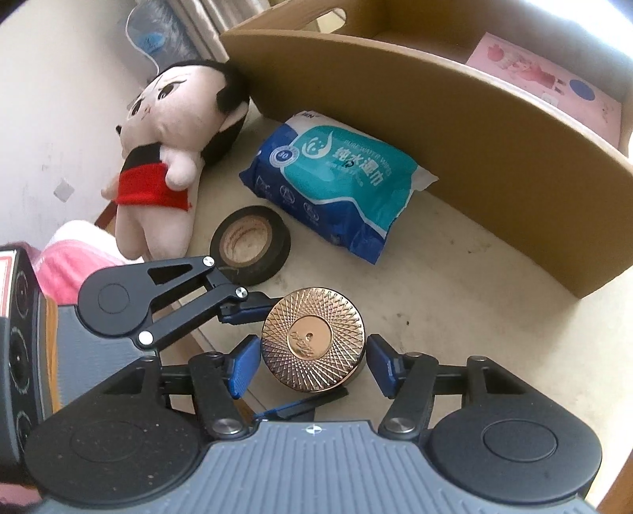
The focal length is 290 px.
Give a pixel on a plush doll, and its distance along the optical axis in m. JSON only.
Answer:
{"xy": [173, 142], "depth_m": 0.204}

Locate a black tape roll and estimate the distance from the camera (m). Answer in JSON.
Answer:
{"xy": [250, 244], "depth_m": 0.212}

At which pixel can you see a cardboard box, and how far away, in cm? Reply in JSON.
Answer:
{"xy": [454, 126], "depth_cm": 14.0}

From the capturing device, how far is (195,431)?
52 millimetres

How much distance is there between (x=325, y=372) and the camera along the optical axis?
123 millimetres

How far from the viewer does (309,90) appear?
0.197m

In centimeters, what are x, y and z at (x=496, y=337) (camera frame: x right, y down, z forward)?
(11.1, 4.1, 15.3)

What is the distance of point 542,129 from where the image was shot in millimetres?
95

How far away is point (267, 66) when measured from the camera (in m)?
0.199

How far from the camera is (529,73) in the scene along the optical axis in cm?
19.3

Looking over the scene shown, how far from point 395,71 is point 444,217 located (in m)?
0.106

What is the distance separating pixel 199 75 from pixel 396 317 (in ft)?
0.808

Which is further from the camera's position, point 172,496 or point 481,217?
point 481,217

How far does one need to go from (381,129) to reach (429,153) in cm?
3.7

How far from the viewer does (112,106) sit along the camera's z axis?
844 mm

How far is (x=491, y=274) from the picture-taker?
17.0 centimetres

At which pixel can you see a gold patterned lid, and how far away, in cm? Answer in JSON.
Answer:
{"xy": [312, 339], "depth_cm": 12.9}

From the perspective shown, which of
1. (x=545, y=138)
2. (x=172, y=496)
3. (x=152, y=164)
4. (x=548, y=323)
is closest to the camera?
(x=172, y=496)

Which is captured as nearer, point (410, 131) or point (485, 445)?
point (485, 445)

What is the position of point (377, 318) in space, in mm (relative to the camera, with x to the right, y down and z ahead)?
(38, 30, 178)
